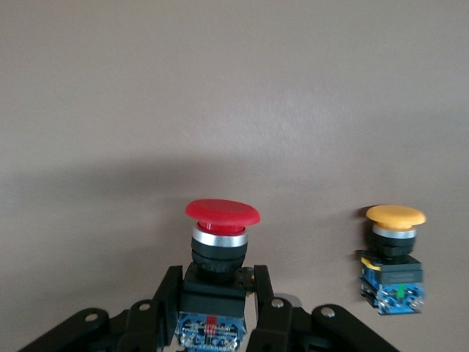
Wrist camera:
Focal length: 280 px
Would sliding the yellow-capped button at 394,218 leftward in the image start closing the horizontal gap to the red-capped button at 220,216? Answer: yes
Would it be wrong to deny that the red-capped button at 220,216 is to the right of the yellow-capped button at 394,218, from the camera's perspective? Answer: no
